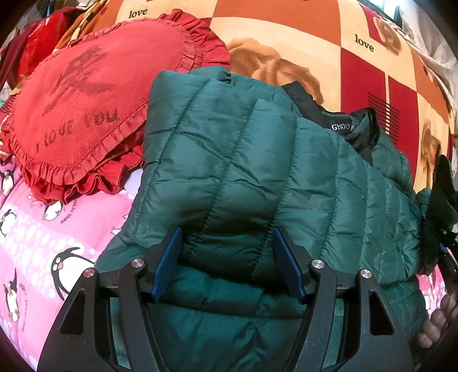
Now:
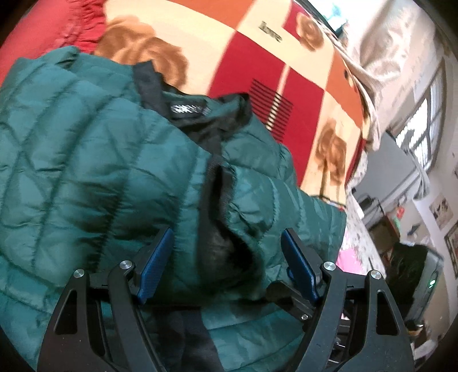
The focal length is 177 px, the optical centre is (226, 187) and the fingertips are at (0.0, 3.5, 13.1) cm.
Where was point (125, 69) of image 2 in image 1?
[281, 90]
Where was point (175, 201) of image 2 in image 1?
[364, 202]
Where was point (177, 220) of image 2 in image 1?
[365, 217]
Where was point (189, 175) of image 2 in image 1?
[366, 182]
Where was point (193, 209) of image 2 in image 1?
[375, 207]
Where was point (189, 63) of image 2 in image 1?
[319, 83]
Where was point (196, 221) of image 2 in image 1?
[376, 217]
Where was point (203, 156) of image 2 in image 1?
[367, 166]
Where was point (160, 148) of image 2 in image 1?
[347, 160]
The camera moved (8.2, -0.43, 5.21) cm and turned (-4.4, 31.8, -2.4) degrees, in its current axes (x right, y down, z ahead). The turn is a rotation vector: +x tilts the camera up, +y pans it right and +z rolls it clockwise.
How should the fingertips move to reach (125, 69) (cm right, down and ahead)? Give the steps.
In image 1: (281, 90)
Lens distortion: too large to triangulate
Depth ≈ 14.6 cm
Right of the camera ≈ -11.8 cm
Down from the camera ≈ -13.7 cm
From the fingertips = (right, down, depth) - fingertips = (-11.8, -13.7, 14.6) - (0.0, 3.5, 13.1) = (-11.8, -17.2, 1.5) cm
Would closing now pinch that exact spot? no
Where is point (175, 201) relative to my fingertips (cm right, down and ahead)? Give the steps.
In image 1: (364, 202)
Lens distortion: too large to triangulate
Depth ≈ 13.1 cm
Right of the camera ≈ -4.0 cm
Down from the camera ≈ 1.1 cm
From the fingertips = (right, down, depth) - fingertips = (-4.0, 1.1, 13.1) - (0.0, 3.5, 13.1) = (-4.0, -2.4, 0.0) cm
Would closing now pinch that exact spot? no
